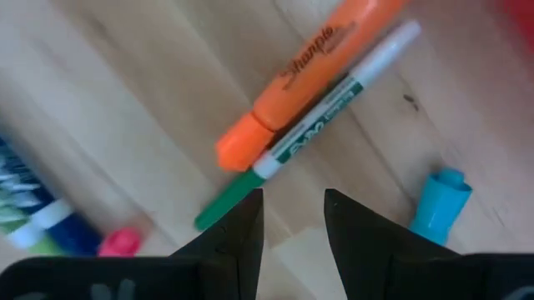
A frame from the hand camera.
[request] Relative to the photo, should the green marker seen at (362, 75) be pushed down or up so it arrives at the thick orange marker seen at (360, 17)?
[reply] up
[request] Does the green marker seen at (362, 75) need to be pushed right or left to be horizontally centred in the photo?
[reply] left
